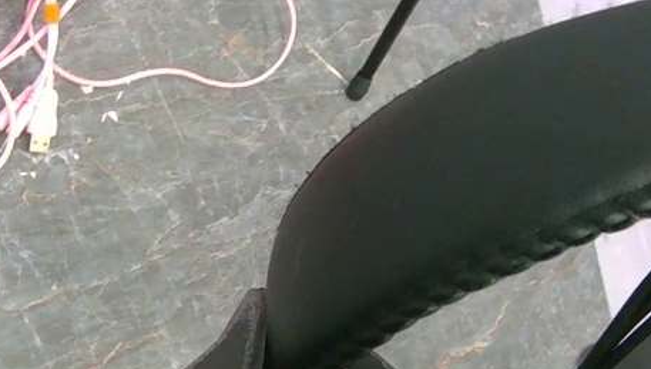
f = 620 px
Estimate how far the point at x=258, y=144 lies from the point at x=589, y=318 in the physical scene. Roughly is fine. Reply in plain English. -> Measured point to point, the point at x=589, y=318 and the point at x=258, y=144 are 461 millimetres apart.
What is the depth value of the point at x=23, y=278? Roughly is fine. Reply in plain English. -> In camera coordinates, the point at x=23, y=278 has a depth of 373 millimetres.
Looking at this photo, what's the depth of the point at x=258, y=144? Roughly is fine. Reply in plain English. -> The point at x=258, y=144 has a depth from the camera of 507 millimetres.
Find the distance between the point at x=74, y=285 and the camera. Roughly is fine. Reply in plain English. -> The depth of the point at x=74, y=285 is 390 millimetres.
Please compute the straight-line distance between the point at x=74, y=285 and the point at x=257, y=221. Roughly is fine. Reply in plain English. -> The distance separating the point at x=74, y=285 and the point at x=257, y=221 is roughly 150 millimetres.
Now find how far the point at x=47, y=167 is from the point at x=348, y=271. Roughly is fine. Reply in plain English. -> Measured point to point, the point at x=348, y=271 and the point at x=47, y=167 are 370 millimetres apart.
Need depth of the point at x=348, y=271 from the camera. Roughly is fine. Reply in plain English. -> The range from the camera to the point at x=348, y=271 is 83 millimetres.
